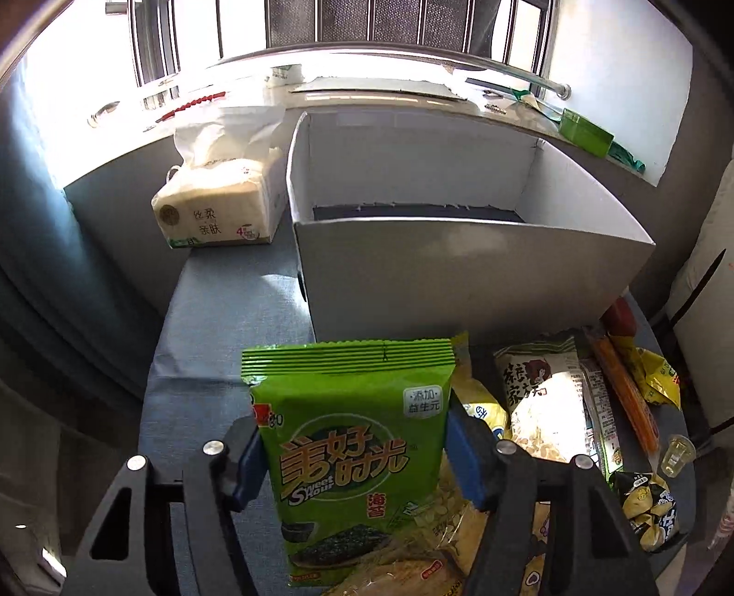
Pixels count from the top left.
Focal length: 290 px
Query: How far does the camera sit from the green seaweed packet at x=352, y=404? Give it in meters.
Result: approximately 0.091 meters
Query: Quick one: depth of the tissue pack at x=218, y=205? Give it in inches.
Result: approximately 9.4 inches
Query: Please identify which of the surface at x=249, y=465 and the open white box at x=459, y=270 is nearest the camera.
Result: the surface at x=249, y=465
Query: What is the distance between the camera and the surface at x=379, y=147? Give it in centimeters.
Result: approximately 27.7 centimeters
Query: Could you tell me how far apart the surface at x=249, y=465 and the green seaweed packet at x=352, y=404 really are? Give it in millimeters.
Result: approximately 40 millimeters
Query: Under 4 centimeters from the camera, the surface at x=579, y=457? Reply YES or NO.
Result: NO
